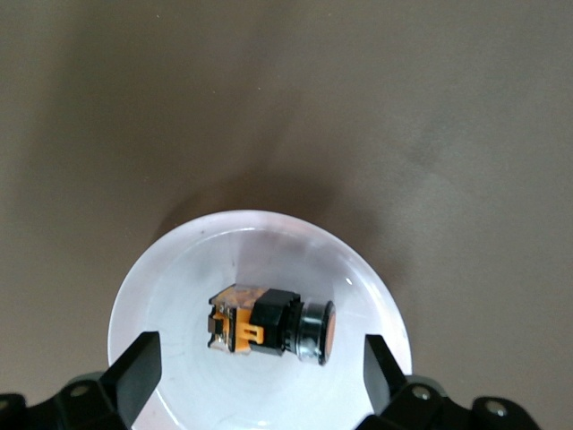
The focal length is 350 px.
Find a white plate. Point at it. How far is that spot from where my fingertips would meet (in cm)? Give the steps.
Where the fingertips would meet: pixel (265, 342), depth ≈ 16.4 cm
White plate: pixel (209, 389), depth ≈ 23.0 cm
Ahead = object depth − fingertip depth = 23.0 − 16.4 = 6.6 cm
Right of the fingertips ≈ -4.2 cm
Down from the fingertips ≈ 5.6 cm
Straight-line distance = √(ahead² + right² + down²) = √(6.6² + (-4.2)² + 5.6²) = 9.6 cm
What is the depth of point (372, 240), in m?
0.21
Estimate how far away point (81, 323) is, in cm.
24.3
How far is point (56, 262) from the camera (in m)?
0.24
